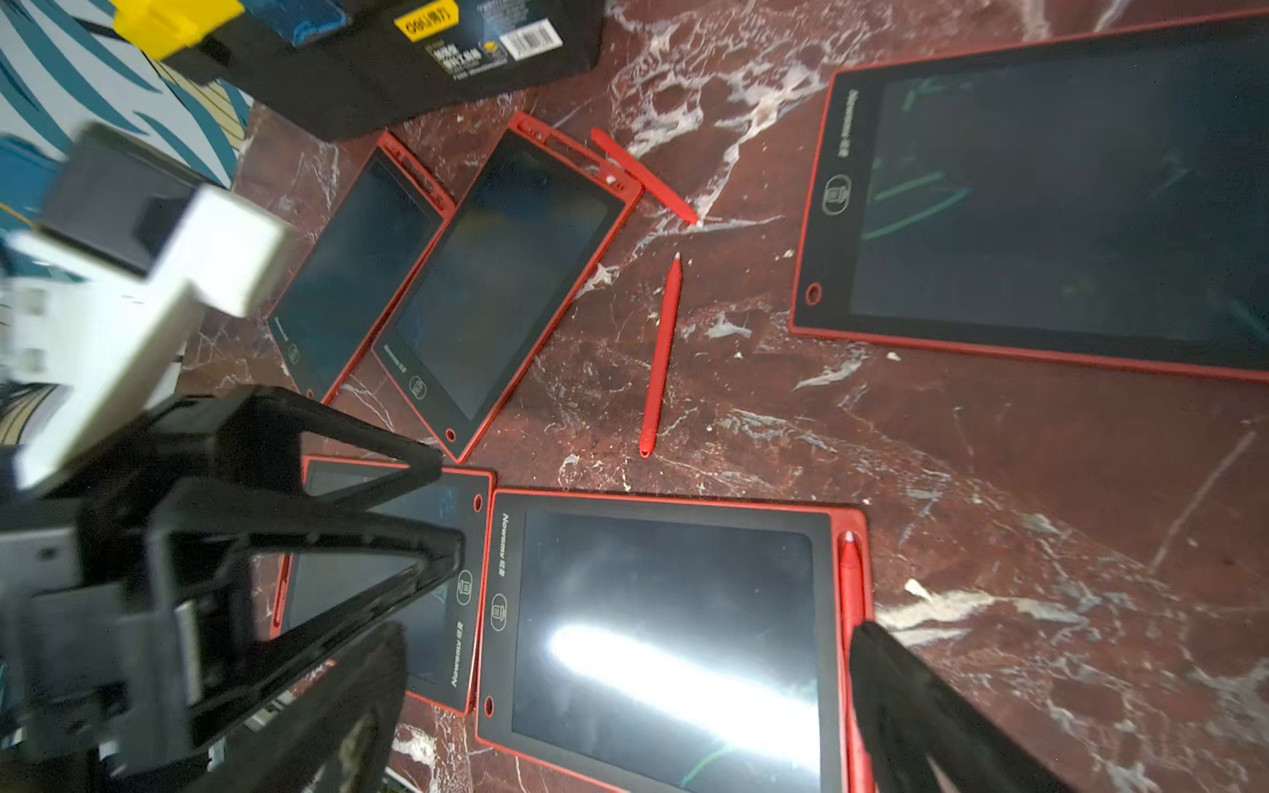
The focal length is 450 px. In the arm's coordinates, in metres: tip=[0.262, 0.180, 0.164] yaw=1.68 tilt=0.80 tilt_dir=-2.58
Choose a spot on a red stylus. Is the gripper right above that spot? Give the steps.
Red stylus: at (676, 268)
Spot straight below the gripper: (746, 566)
Error right in the image ≈ -0.033 m
Error up in the image ≈ 0.161 m
Image right, in the arm's axes = (cos(yaw), sin(yaw)) = (cos(1.68), sin(1.68)) = (-0.109, 0.994)
Image up, in the arm's axes = (-sin(yaw), cos(yaw)) = (-0.994, -0.109)
Move = error right × image right + error up × image up = -0.033 × (-0.109, 0.994) + 0.161 × (-0.994, -0.109) = (-0.156, -0.050) m
Goal = tip + move = (0.262, 0.180) + (-0.156, -0.050) = (0.106, 0.130) m
Length of the move = √((-0.156)² + (-0.050)²) = 0.164 m
Lined up (within 0.02 m)? 0.164 ≥ 0.02, so no
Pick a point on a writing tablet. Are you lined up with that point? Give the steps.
Writing tablet: at (548, 202)
Spot straight below the gripper: (746, 566)
Error right in the image ≈ -0.128 m
Error up in the image ≈ 0.228 m
Image right, in the arm's axes = (cos(yaw), sin(yaw)) = (cos(1.68), sin(1.68)) = (-0.109, 0.994)
Image up, in the arm's axes = (-sin(yaw), cos(yaw)) = (-0.994, -0.109)
Move = error right × image right + error up × image up = -0.128 × (-0.109, 0.994) + 0.228 × (-0.994, -0.109) = (-0.213, -0.152) m
Goal = tip + move = (0.262, 0.180) + (-0.213, -0.152) = (0.049, 0.028) m
Length of the move = √((-0.213)² + (-0.152)²) = 0.262 m
Lined up (within 0.02 m)? 0.262 ≥ 0.02, so no
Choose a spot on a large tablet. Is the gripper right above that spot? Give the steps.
Large tablet: at (1038, 202)
Spot straight below the gripper: (746, 566)
Error right in the image ≈ 0.139 m
Error up in the image ≈ 0.154 m
Image right, in the arm's axes = (cos(yaw), sin(yaw)) = (cos(1.68), sin(1.68)) = (-0.109, 0.994)
Image up, in the arm's axes = (-sin(yaw), cos(yaw)) = (-0.994, -0.109)
Move = error right × image right + error up × image up = 0.139 × (-0.109, 0.994) + 0.154 × (-0.994, -0.109) = (-0.168, 0.121) m
Goal = tip + move = (0.262, 0.180) + (-0.168, 0.121) = (0.094, 0.301) m
Length of the move = √((-0.168)² + 0.121²) = 0.207 m
Lined up (within 0.02 m)? 0.207 ≥ 0.02, so no
